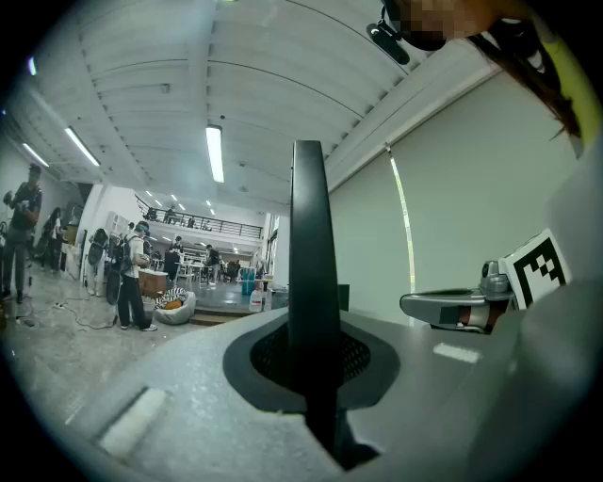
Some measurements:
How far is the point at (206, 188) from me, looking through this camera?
Roughly 3.03 metres.
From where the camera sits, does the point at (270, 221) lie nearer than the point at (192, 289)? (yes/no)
no
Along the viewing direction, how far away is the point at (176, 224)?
That's 6.32 metres.
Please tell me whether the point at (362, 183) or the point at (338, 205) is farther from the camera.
The point at (338, 205) sits farther back.
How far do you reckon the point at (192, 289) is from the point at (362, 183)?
approx 5.05 metres
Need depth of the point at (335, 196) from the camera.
2.34 metres.
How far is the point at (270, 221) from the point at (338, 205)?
approx 5.85 metres
